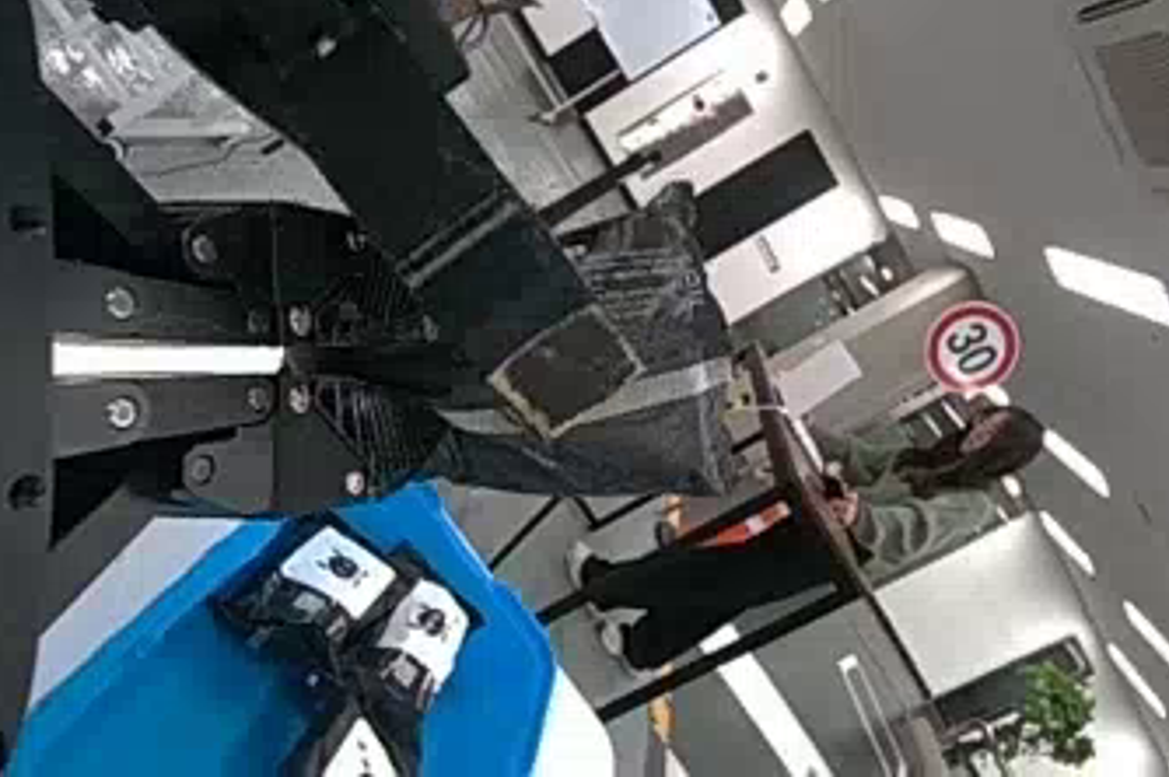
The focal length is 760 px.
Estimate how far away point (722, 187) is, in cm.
672.8
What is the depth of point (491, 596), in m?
0.568
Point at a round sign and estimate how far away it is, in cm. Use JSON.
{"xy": [971, 334], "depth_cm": 373.4}
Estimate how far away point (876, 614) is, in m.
7.208
